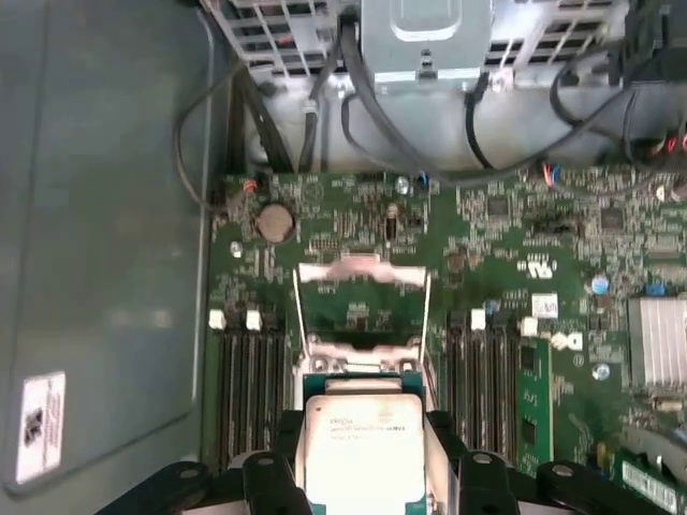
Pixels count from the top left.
### What's the distance to the spot at pixel 56,121 from the camera position? Reply in plain English.
About 13.6 cm from the camera.

### what is distance between the coin battery located at 276,222 and the cpu cover located at 359,265
Reply in plain English.
approx 5.2 cm

### distance from camera to the green board located at 505,247? Reply in plain English.
22.7 cm from the camera.

### What's the camera depth reading for the spot at pixel 16,432? Reply in plain English.
Depth: 12.4 cm.

